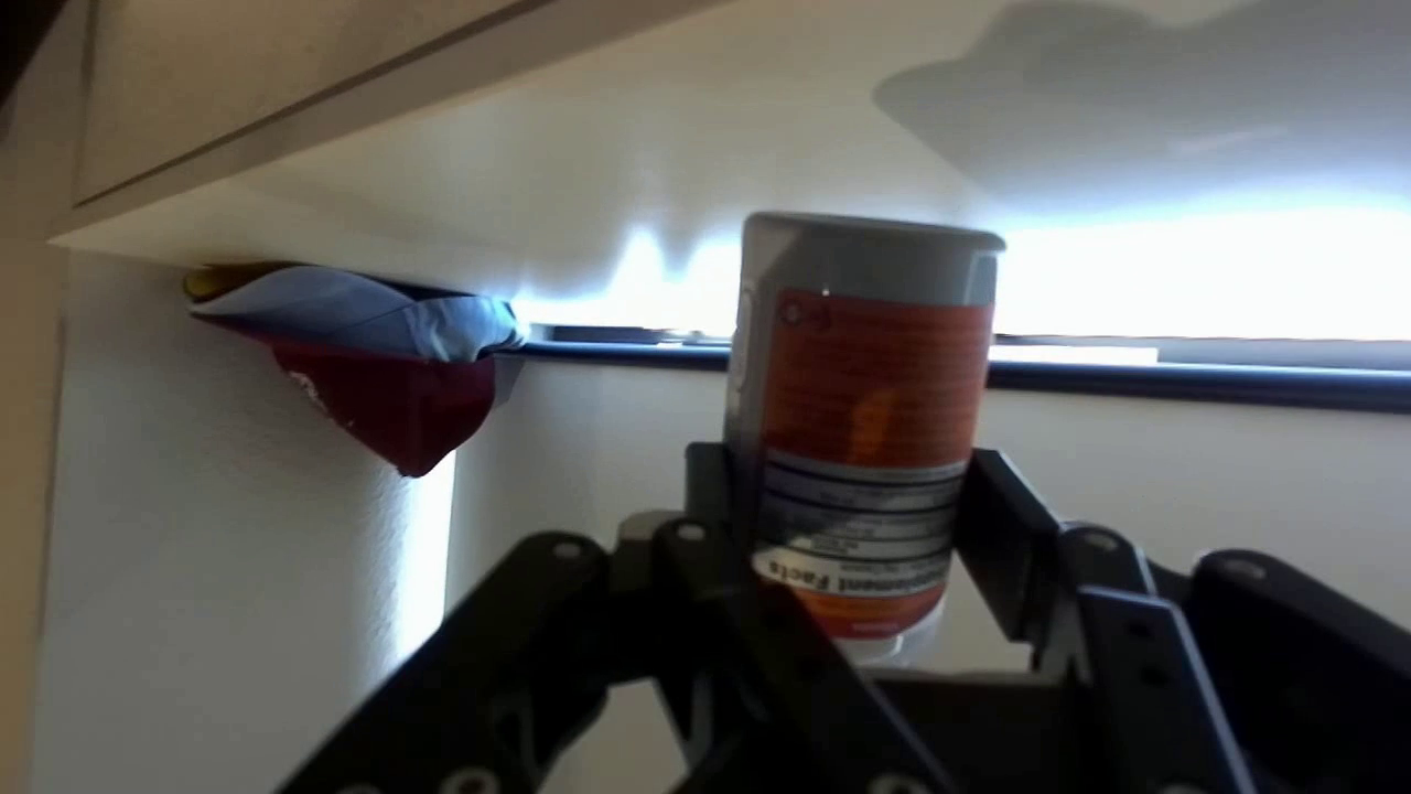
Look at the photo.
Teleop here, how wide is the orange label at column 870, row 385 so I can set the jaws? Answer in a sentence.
The estimated width of the orange label at column 870, row 385 is 3.8 centimetres.
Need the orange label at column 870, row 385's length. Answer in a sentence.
The physical length of the orange label at column 870, row 385 comes to roughly 6.2 centimetres.
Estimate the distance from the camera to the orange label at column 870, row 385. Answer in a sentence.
The orange label at column 870, row 385 has a depth from the camera of 14.2 centimetres.
